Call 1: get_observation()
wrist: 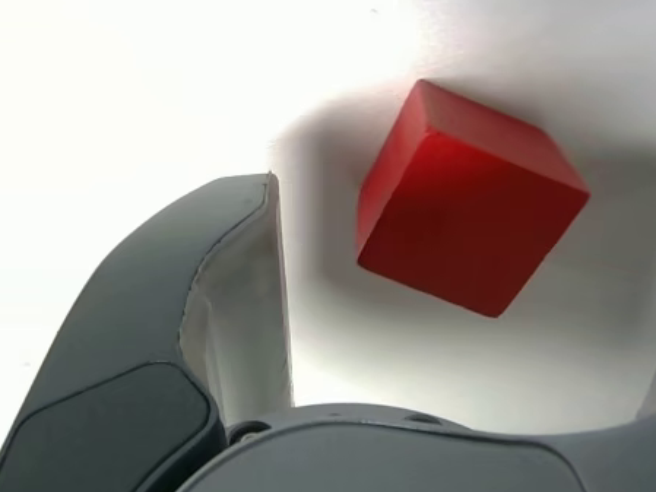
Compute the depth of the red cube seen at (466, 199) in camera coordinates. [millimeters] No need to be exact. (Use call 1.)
The depth is 134 mm.
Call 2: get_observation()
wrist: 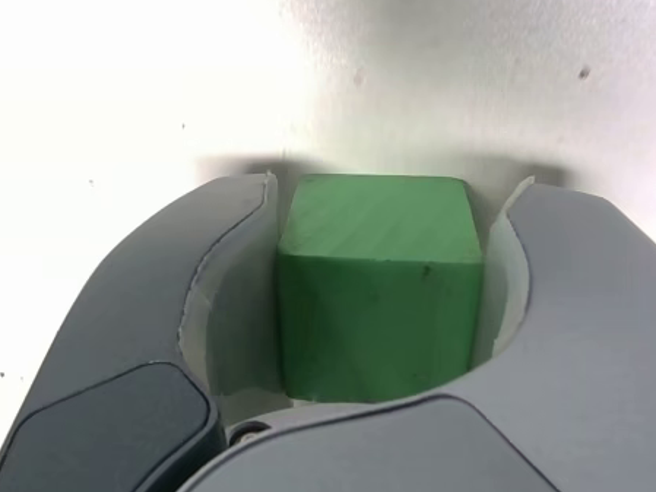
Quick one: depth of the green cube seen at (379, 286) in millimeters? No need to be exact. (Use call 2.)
Looks like 112 mm.
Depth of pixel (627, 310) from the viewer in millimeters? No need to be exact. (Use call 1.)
I'd estimate 193 mm.
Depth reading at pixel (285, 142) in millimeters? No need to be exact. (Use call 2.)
Roughly 142 mm.
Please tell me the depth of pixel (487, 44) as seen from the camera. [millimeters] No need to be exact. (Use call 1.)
Close to 153 mm.
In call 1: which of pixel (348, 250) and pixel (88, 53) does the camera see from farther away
The farther one is pixel (348, 250).
